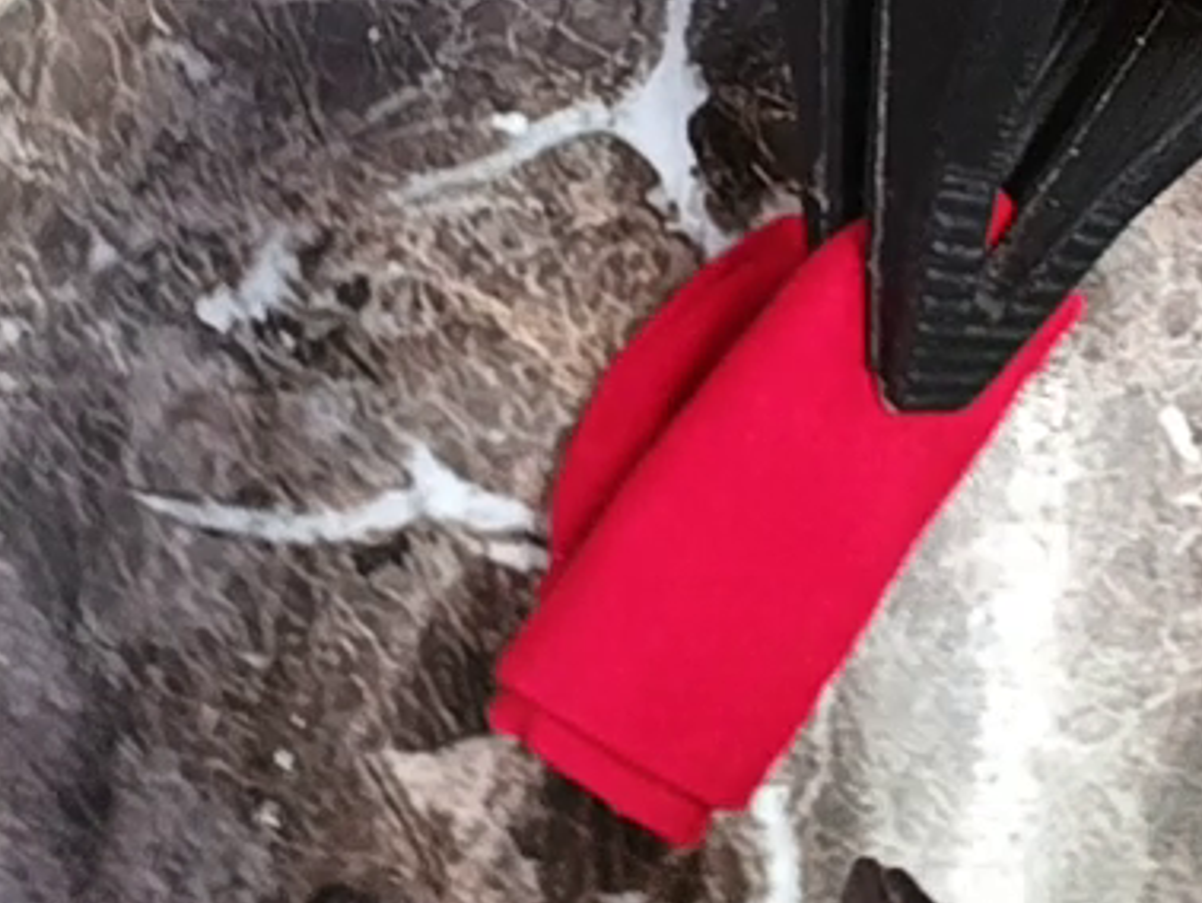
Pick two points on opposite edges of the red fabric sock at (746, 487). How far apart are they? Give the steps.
Physical span: about 6.2 cm
Opposite edges: (559, 767), (864, 313)
Apparent span = sqrt((864 - 559)^2 + (767 - 313)^2) = 547 px
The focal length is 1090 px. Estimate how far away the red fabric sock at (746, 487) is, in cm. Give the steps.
Depth = focal length * physical span / apparent span = 1090 * 6.2 / 547 = 12.4 cm
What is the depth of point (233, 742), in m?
0.146
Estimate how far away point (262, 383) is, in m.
0.161
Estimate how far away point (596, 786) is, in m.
0.115
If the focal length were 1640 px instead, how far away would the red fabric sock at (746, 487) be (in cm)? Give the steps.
Depth = focal length * physical span / apparent span = 1640 * 6.2 / 547 = 18.6 cm
